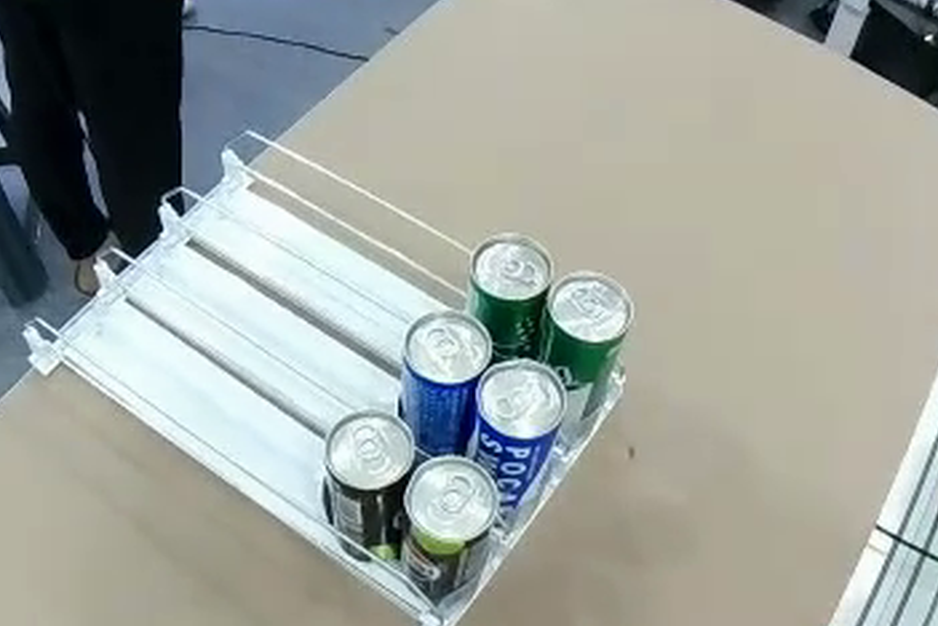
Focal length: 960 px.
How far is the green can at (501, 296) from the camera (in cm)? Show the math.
Real span ~ 4.6 cm
Edge pixels: (471, 294), (546, 299)
Apparent span = sqrt((546 - 471)**2 + (299 - 294)**2) = 75 px
Depth = focal length * real span / apparent span = 960 * 4.6 / 75 = 58.9 cm
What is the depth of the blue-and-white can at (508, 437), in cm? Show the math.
Real span ~ 4.4 cm
Edge pixels: (477, 435), (554, 442)
Apparent span = sqrt((554 - 477)**2 + (442 - 435)**2) = 77 px
Depth = focal length * real span / apparent span = 960 * 4.4 / 77 = 54.9 cm
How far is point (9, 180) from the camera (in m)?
1.984
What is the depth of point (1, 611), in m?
0.621
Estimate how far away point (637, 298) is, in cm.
74.8
